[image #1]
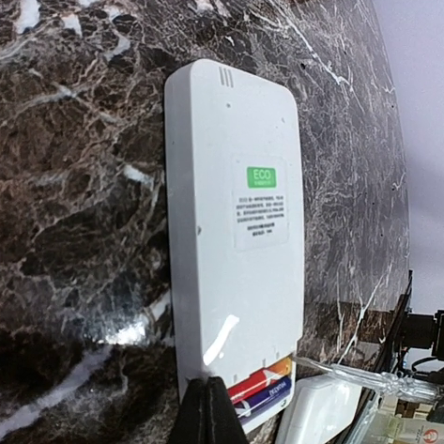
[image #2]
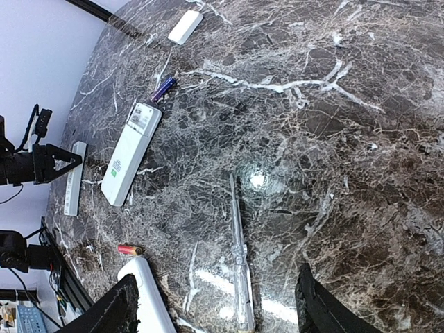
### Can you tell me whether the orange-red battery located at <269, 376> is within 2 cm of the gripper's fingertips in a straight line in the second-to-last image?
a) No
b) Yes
a

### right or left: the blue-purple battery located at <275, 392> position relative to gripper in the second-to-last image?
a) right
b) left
a

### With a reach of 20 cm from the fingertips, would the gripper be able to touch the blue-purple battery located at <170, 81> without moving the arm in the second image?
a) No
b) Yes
a

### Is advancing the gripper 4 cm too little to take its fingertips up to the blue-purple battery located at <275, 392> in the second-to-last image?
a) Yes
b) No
b

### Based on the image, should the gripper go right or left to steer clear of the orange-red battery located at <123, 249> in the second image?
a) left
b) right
b

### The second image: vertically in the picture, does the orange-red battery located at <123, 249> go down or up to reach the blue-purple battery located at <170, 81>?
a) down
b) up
b

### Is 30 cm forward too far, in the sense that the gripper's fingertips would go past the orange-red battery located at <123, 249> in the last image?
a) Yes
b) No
a

